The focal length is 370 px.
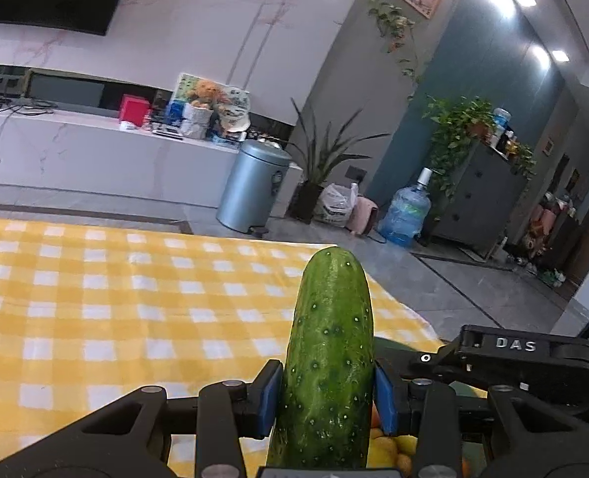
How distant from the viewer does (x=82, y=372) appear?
0.873 ft

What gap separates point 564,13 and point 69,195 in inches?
144.05

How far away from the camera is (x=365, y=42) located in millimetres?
2038

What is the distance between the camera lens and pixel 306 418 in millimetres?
106

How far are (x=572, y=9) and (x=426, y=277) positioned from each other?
259.4 cm

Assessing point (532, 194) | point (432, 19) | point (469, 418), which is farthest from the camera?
point (532, 194)

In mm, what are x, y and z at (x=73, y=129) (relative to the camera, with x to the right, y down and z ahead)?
(-946, -486, 1321)

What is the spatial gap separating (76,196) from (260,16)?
4.134 ft

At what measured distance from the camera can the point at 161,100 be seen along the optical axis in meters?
1.714

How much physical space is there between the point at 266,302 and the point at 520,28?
343.4 centimetres

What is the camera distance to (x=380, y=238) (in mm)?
2524

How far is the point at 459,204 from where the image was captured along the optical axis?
2.770m

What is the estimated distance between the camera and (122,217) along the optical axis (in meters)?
1.423

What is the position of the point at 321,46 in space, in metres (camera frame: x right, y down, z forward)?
(0.133, -1.125, 1.937)

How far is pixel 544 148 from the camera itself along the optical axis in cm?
341.6

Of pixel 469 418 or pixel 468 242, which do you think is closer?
pixel 469 418

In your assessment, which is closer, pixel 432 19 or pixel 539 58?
pixel 432 19

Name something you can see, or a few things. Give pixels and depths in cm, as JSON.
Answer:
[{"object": "grey-blue wall", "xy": [469, 48], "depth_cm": 233.6}]
